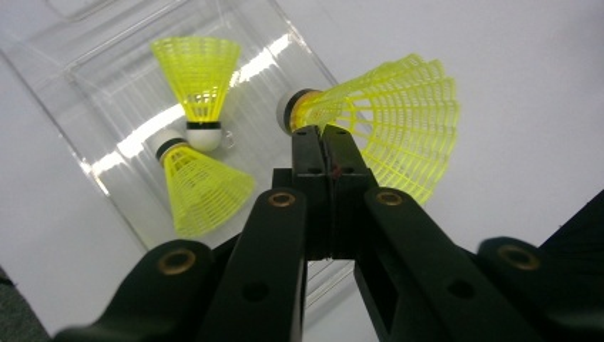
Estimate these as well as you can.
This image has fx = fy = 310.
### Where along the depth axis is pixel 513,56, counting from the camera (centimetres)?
Somewhere near 30.0 centimetres.

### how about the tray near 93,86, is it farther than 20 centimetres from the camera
yes

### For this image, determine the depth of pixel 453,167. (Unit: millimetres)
Looks like 282 millimetres.

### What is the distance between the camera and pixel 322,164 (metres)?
0.095 metres, roughly.

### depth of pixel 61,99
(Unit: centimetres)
About 25.2 centimetres from the camera.

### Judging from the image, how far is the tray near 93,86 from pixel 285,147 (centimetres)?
roughly 16.8 centimetres

